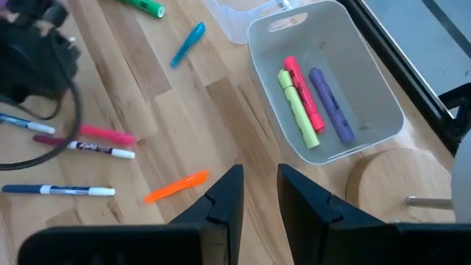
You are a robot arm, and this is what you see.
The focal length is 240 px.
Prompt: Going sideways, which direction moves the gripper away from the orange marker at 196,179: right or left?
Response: right

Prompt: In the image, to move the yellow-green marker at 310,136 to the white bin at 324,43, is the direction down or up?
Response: up

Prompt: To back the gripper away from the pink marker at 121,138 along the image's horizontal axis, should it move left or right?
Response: right

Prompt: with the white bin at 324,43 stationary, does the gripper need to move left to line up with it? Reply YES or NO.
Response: NO

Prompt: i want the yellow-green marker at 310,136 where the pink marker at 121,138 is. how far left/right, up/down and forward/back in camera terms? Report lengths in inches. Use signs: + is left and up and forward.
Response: (10.2, -0.1, -0.1)

